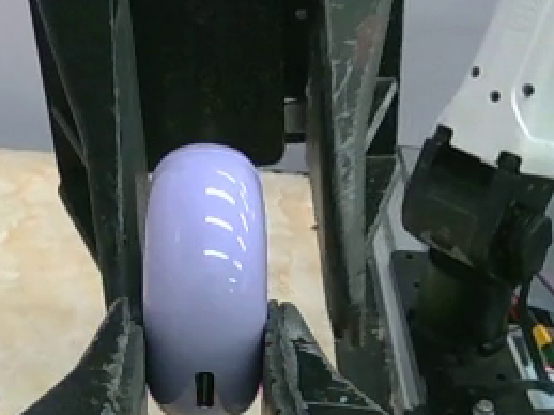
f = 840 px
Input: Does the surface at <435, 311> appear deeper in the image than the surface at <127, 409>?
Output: Yes.
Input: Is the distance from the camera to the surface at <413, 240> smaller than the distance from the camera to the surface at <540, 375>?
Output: No.
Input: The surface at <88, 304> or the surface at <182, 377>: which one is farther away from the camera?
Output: The surface at <88, 304>.
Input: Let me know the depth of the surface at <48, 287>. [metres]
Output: About 0.606 meters.
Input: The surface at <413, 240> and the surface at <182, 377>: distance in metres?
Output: About 0.599 meters.
